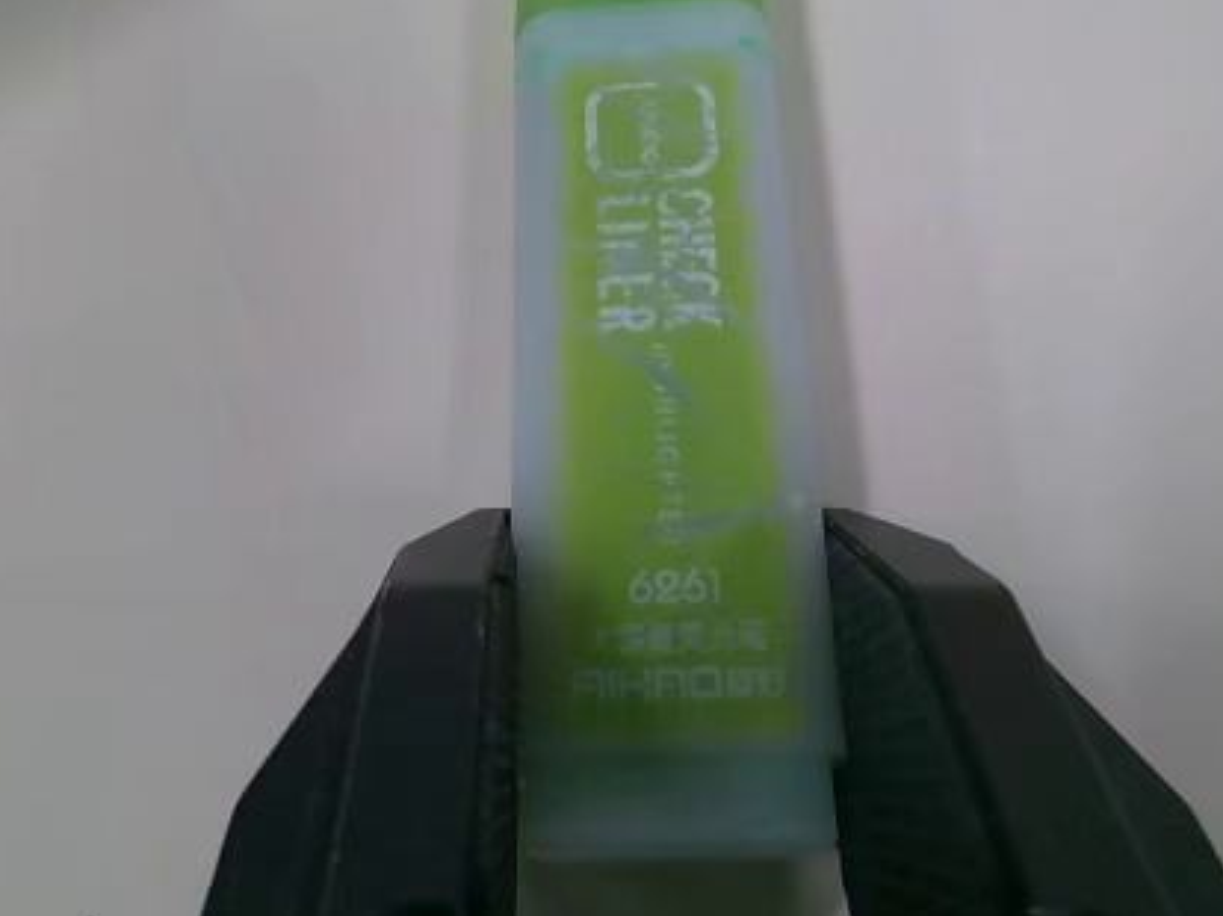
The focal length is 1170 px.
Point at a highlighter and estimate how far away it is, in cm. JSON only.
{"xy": [660, 344], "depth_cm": 9.2}
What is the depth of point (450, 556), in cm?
8.2
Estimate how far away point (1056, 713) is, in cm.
6.5
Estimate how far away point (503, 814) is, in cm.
7.1
